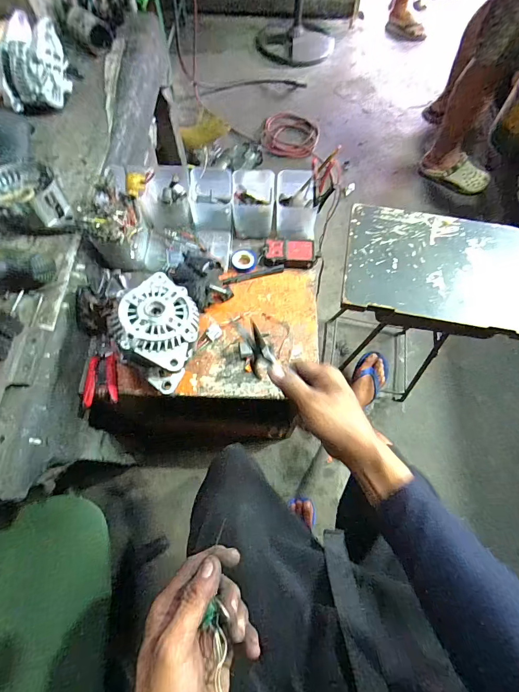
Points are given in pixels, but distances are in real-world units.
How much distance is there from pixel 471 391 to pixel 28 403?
1.267 m

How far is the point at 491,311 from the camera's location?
69.3 centimetres

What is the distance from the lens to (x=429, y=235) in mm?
764

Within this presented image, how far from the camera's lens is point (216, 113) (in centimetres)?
184.3

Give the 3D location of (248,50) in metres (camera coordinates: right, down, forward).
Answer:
(-0.066, -1.731, 1.996)

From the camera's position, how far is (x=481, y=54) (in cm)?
116.4

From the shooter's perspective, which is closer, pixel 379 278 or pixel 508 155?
pixel 379 278

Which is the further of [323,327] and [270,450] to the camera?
[323,327]

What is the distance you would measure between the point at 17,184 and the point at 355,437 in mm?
790

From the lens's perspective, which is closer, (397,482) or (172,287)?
(397,482)

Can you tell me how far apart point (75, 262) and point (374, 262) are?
1.977ft

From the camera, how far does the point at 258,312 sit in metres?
0.702

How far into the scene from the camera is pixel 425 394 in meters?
1.163

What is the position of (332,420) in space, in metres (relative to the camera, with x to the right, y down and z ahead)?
(0.074, 0.075, 0.346)

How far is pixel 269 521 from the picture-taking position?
0.513 m

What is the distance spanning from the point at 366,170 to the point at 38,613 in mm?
1896

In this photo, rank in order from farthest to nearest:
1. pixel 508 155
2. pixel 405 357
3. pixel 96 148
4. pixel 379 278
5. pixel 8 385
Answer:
pixel 508 155
pixel 405 357
pixel 96 148
pixel 379 278
pixel 8 385

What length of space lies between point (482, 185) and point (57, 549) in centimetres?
205.4

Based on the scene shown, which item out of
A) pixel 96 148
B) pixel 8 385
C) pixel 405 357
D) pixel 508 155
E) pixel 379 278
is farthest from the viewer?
pixel 508 155

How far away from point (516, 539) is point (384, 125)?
1.921 m

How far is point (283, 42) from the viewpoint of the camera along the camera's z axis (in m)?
2.028

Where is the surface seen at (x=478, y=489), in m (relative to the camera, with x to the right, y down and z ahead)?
(0.703, 0.458, 1.097)

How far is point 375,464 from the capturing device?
1.095ft
